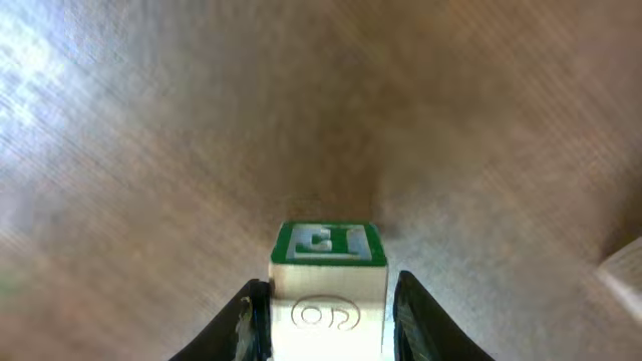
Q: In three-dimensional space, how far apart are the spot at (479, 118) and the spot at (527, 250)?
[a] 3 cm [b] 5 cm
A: [b]
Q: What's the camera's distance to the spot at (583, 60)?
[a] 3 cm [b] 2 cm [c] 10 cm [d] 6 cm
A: [c]
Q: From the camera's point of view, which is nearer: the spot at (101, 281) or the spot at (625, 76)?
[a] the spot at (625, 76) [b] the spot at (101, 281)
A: [a]
